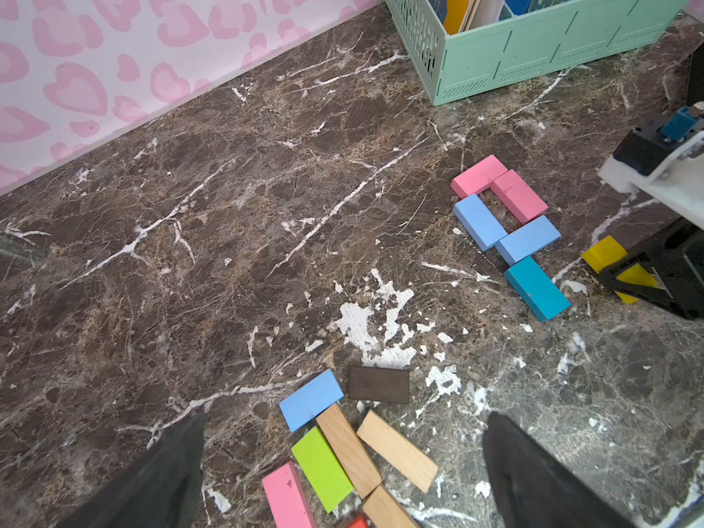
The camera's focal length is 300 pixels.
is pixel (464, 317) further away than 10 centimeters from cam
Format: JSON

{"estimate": true}

